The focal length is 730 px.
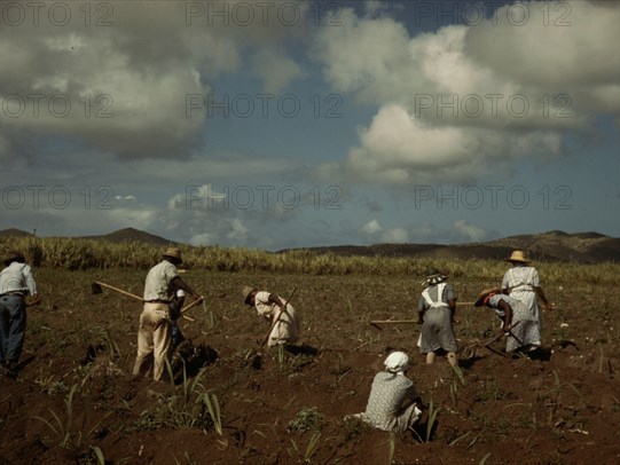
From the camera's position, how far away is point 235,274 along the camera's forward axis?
29.5 metres

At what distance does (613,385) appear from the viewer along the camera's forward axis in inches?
381

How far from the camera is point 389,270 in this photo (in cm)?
3250

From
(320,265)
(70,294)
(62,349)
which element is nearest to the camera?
(62,349)

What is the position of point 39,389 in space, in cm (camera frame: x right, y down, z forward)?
(-330, 193, 881)

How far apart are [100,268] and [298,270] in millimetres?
8351

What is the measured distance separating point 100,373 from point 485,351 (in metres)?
6.33

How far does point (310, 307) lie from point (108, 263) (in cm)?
1295

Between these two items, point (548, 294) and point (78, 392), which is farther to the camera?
point (548, 294)

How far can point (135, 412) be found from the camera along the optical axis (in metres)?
8.51

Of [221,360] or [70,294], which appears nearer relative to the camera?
[221,360]

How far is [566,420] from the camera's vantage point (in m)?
8.42

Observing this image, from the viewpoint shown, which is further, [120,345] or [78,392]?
[120,345]

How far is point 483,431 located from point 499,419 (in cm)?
68

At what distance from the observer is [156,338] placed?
10.6 m

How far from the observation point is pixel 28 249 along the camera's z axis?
27683 mm

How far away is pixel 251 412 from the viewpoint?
26.5 feet

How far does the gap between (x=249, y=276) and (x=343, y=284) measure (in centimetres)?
505

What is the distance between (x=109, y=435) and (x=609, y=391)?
6285 millimetres

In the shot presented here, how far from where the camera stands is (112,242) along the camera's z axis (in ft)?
99.7

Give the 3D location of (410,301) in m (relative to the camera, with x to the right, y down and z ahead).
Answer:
(2.82, 1.94, 20.35)

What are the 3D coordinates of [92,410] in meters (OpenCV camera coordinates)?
(-2.41, 1.98, 8.01)

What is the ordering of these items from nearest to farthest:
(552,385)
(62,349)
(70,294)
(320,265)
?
(552,385) → (62,349) → (70,294) → (320,265)
